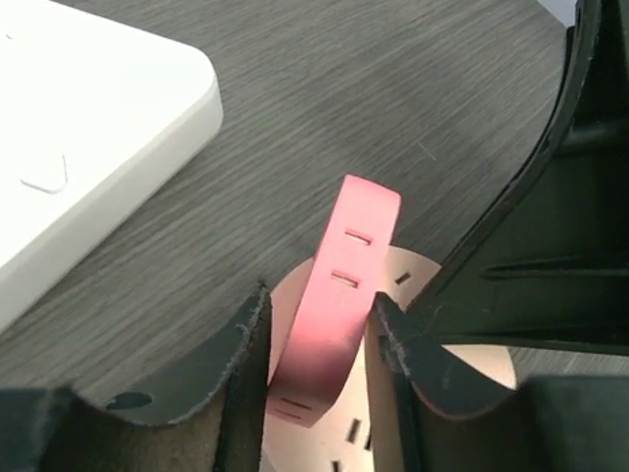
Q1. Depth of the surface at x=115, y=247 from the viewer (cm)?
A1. 20.5 centimetres

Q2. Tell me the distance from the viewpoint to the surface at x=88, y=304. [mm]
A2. 193 millimetres

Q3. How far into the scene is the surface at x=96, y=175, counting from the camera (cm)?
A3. 17.3 centimetres

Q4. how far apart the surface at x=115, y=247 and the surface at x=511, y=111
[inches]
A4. 8.9 inches

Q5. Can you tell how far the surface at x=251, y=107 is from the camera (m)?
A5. 0.252 metres

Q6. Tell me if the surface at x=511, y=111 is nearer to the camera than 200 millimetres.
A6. no

